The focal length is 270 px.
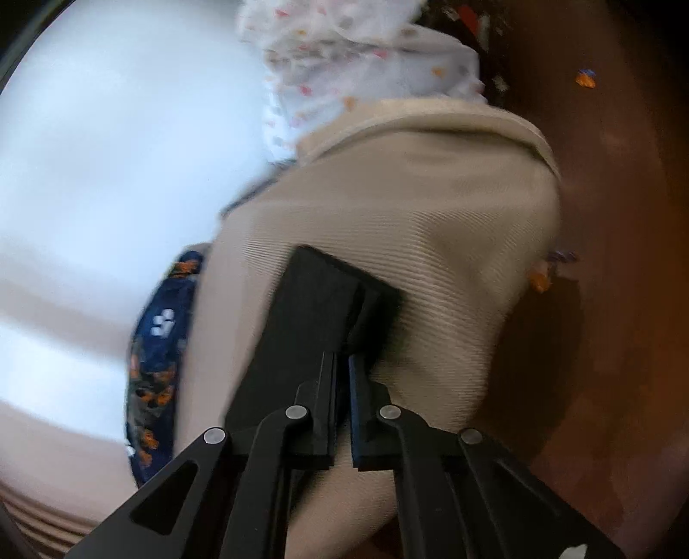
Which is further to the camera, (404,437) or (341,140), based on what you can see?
(341,140)

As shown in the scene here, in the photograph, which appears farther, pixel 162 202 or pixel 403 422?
pixel 162 202

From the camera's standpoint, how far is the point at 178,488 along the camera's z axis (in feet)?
0.147

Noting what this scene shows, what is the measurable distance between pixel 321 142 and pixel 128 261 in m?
0.591

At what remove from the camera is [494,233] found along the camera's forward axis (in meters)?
0.144

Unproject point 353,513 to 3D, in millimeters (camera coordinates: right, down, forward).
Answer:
(6, 134, 119)

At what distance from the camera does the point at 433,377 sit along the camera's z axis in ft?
0.385

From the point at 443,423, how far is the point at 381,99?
41.5cm

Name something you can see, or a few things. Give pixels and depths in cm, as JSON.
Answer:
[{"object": "mattress", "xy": [430, 207], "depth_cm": 16.4}, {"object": "navy blanket", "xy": [159, 335], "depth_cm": 53.7}, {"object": "black pants", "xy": [314, 301], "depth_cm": 17.2}]

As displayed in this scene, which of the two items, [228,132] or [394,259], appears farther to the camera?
[228,132]

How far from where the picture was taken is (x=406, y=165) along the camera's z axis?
25.5cm

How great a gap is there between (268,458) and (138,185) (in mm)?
766

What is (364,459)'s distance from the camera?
0.064m

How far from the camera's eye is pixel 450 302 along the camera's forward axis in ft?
0.401

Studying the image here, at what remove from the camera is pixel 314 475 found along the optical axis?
0.472 ft

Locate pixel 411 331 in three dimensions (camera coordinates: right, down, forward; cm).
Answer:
(3.5, 2.0, 13.2)

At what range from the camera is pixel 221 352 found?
348 mm

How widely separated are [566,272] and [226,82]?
979 mm
